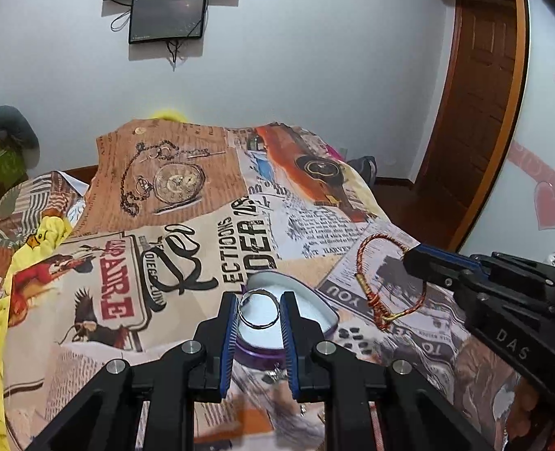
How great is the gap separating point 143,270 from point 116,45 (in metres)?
1.382

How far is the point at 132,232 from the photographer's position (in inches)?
17.50

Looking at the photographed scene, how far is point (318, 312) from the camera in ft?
0.754

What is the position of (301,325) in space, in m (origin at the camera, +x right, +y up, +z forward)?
(0.010, -0.039, 0.094)

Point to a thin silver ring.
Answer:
[259,312]

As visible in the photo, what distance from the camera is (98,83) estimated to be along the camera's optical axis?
96.3cm

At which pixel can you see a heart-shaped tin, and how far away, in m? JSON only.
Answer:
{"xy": [314, 301], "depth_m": 0.240}

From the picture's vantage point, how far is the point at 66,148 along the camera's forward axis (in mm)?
1081

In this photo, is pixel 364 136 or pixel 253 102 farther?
pixel 364 136

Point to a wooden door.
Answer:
(476, 109)

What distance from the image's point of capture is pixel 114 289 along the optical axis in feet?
0.782

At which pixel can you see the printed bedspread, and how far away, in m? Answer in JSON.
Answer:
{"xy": [178, 260], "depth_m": 0.324}

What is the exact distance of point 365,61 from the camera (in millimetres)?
1373

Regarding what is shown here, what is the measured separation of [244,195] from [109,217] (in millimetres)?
313

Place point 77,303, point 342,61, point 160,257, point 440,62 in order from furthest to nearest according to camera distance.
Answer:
point 440,62 > point 342,61 > point 160,257 > point 77,303

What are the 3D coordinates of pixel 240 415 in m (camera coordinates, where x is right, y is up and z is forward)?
(-0.025, -0.144, 0.149)

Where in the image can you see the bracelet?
(378,268)

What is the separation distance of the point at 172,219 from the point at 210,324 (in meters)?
0.451

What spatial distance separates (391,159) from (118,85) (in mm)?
2098

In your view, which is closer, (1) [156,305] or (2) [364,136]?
(1) [156,305]

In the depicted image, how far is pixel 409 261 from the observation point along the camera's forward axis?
0.498ft

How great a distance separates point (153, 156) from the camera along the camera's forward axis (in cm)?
56.5
